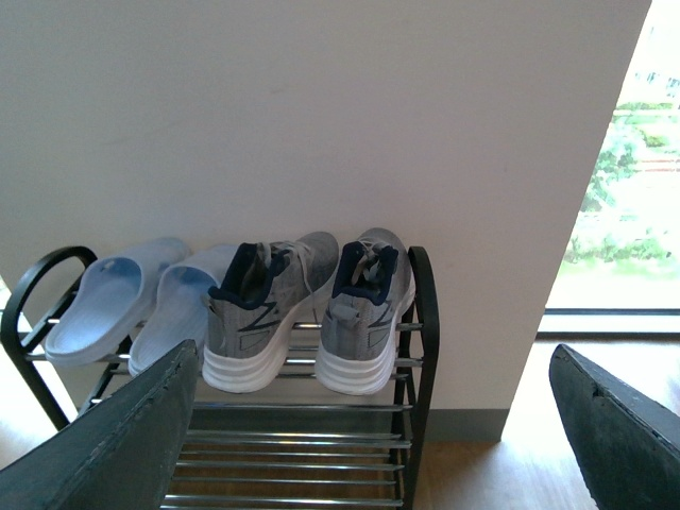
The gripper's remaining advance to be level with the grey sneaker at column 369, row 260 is 33.9 centimetres.
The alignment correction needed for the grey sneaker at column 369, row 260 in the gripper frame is 2.4 centimetres to the right and 17.1 centimetres down.
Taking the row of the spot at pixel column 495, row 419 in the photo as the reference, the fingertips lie above it.
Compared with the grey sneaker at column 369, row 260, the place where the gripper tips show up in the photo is lower.
